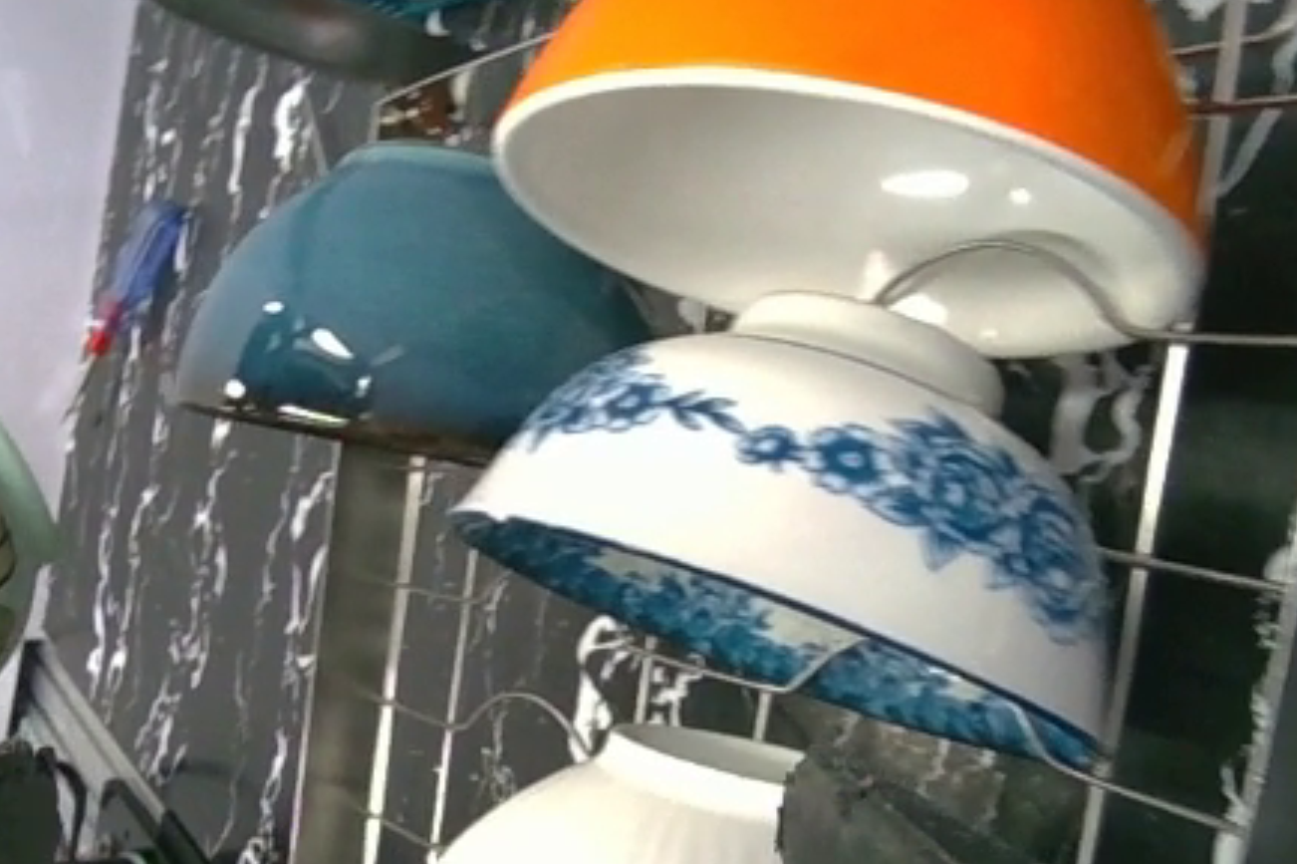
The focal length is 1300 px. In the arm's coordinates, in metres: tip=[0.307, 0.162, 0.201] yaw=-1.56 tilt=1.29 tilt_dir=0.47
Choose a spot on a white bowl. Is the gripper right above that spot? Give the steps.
White bowl: pixel (769, 488)
Where the gripper would land: (1223, 783)
Gap right in the image: about 0.006 m (measured in the arm's xy plane; from this camera angle, the point appears left of the landing spot)
Gap up in the image: about 0.039 m
Image right, in the arm's axes = (cos(yaw), sin(yaw)) = (cos(-1.56), sin(-1.56)) = (0.011, -1.000)
Image up, in the arm's axes = (-sin(yaw), cos(yaw)) = (1.000, 0.011)
Move = gap right * image right + gap up * image up = 0.006 * (0.011, -1.000) + 0.039 * (1.000, 0.011) = (0.039, -0.006) m
Target = tip + move = (0.307, 0.162) + (0.039, -0.006) = (0.346, 0.156) m
Length of the move = sqrt(0.039^2 + (-0.006)^2) = 0.039 m
Lined up (within 0.02 m)? 0.039 >= 0.02, so no
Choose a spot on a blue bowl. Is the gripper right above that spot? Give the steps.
Blue bowl: pixel (398, 315)
Where the gripper would land: (1223, 783)
Gap right in the image: about -0.101 m
Gap up in the image: about 0.103 m
Image right, in the arm's axes = (cos(yaw), sin(yaw)) = (cos(-1.56), sin(-1.56)) = (0.011, -1.000)
Image up, in the arm's axes = (-sin(yaw), cos(yaw)) = (1.000, 0.011)
Move = gap right * image right + gap up * image up = -0.101 * (0.011, -1.000) + 0.103 * (1.000, 0.011) = (0.102, 0.102) m
Target = tip + move = (0.307, 0.162) + (0.102, 0.102) = (0.409, 0.264) m
Length of the move = sqrt(0.102^2 + 0.102^2) = 0.144 m
Lined up (within 0.02 m)? 0.144 >= 0.02, so no
